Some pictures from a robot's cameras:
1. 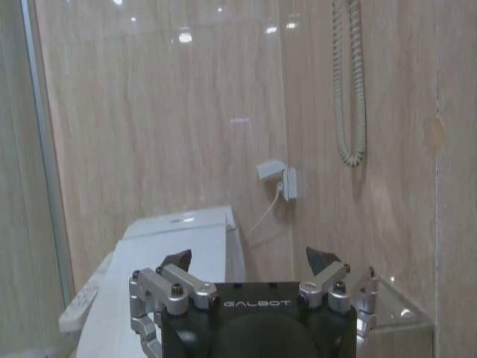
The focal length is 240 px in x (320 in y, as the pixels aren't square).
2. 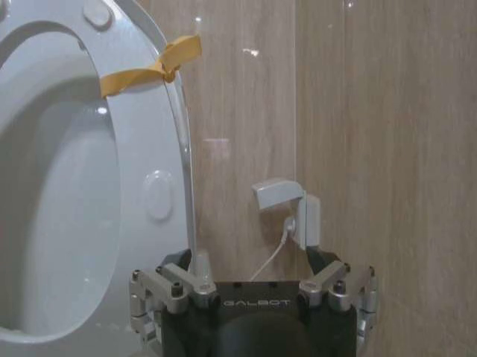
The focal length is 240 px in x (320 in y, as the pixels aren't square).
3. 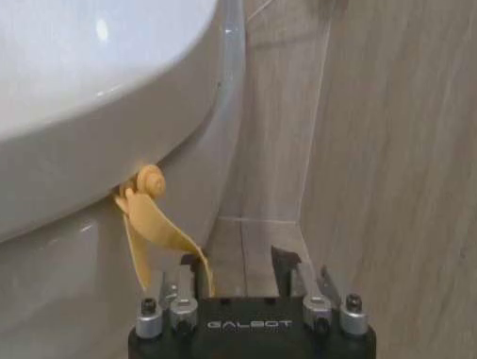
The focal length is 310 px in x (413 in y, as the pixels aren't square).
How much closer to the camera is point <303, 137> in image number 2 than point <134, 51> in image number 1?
391 mm

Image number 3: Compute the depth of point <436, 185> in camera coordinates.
429 mm

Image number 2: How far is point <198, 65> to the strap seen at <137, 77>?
409 mm

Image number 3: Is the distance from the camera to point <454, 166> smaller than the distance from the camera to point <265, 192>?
Yes

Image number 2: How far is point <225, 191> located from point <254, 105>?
205 mm

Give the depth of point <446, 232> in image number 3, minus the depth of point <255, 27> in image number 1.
-717 mm

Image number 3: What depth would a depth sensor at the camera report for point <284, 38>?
758 mm

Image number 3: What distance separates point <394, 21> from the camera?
553 mm

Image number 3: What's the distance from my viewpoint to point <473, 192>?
369 mm

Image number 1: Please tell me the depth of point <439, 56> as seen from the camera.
317 mm

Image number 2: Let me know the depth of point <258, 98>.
710 mm

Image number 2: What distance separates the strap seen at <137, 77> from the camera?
308 mm

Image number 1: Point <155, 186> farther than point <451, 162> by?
821 mm

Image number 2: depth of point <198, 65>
689 mm

